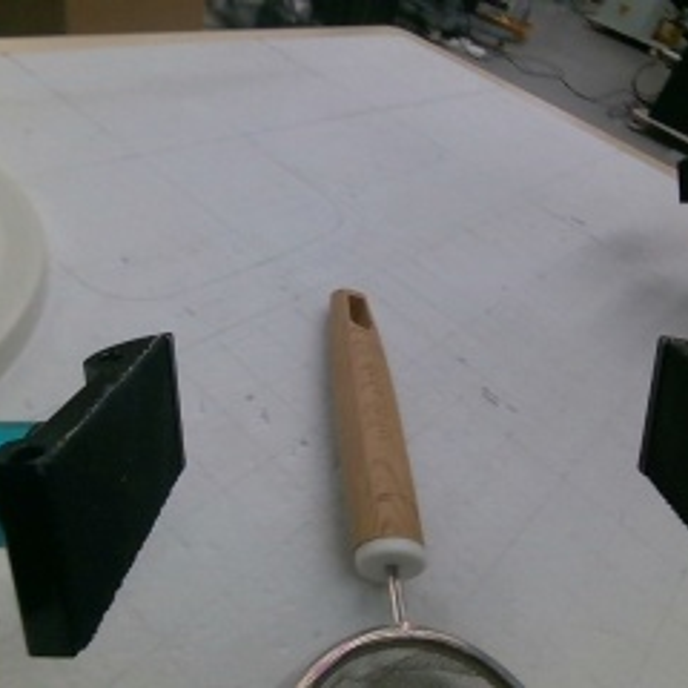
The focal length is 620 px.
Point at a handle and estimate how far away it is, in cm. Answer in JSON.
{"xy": [379, 491], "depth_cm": 17.5}
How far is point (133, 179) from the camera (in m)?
0.296
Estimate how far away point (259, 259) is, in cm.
27.5
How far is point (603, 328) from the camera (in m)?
0.313
